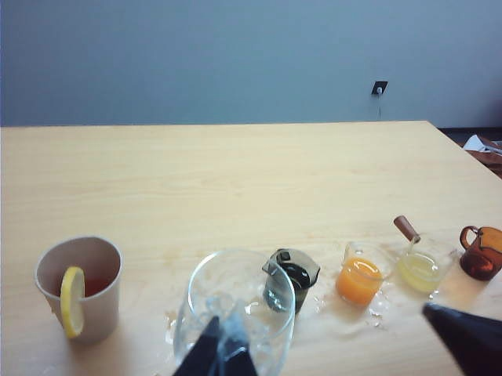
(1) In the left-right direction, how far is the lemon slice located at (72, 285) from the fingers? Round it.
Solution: left by 6 in
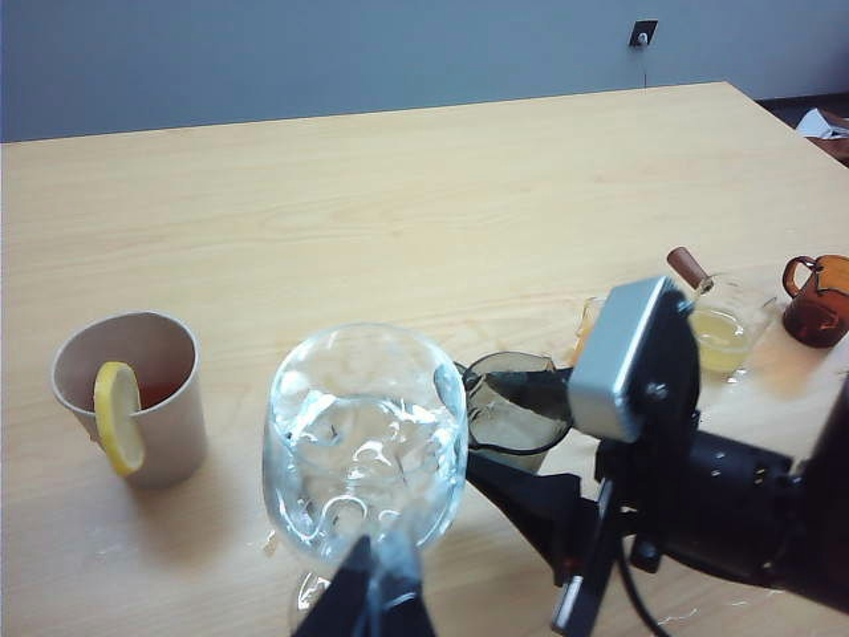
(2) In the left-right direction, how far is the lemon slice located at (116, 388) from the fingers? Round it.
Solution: left by 6 in
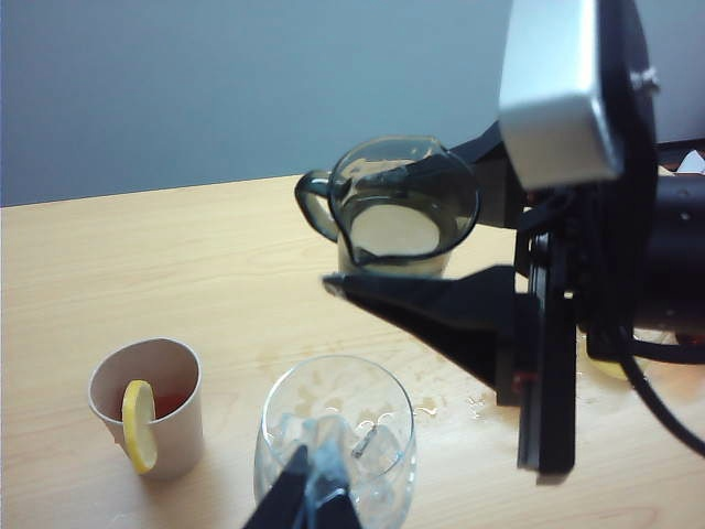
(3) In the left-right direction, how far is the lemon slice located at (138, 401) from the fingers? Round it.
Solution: left by 5 in
